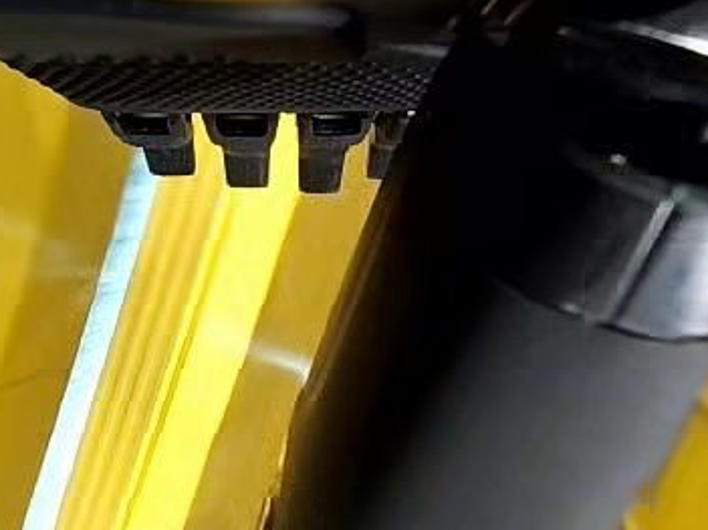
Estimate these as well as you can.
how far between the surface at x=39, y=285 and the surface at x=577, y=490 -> 81.5 cm
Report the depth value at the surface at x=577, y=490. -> 6.9 cm
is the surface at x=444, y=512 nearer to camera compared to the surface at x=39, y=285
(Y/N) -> Y
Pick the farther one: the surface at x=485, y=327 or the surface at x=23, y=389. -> the surface at x=23, y=389
